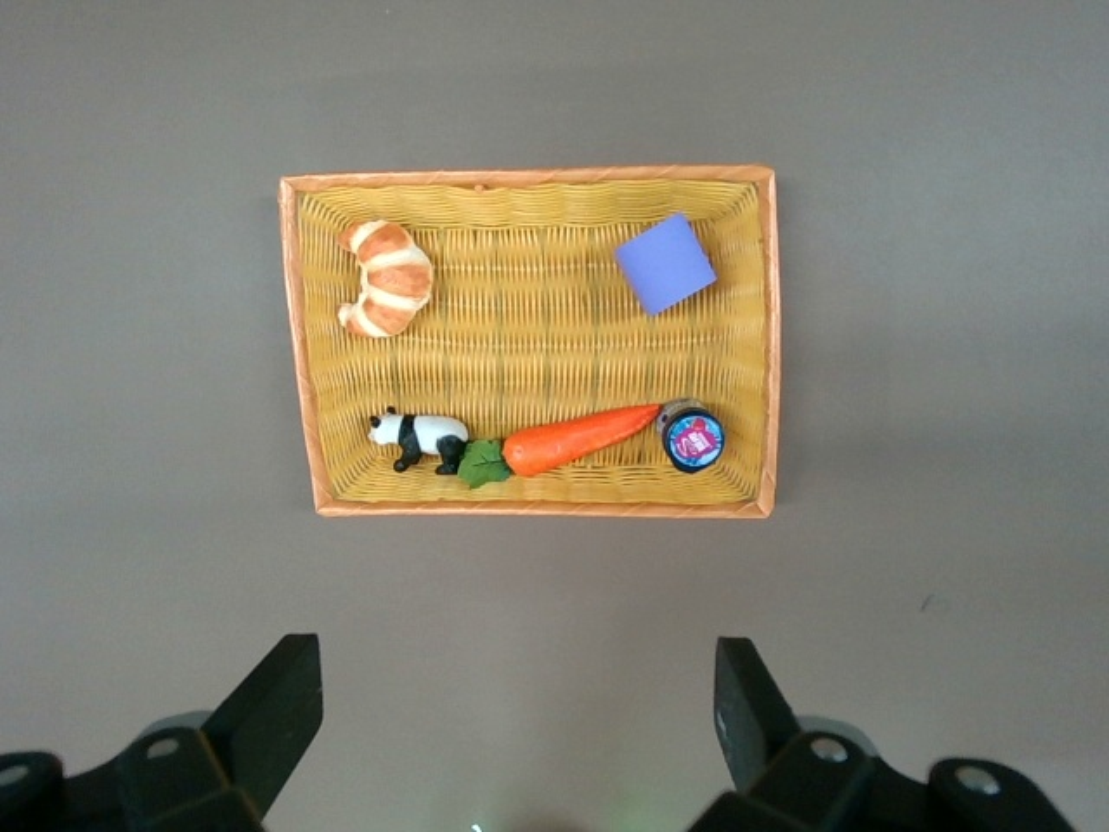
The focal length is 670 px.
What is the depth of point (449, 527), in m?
0.65
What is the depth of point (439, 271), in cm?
59.7
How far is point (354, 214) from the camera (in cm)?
57.0
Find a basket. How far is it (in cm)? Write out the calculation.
Pixel: (532, 333)
Opposite edges: (293, 342), (778, 342)
Apparent size = 778 - 293 = 485 px
True size ≈ 40.0 cm
Distance from the camera = focal length × true size / apparent size = 670 × 40.0 / 485 = 55.3 cm
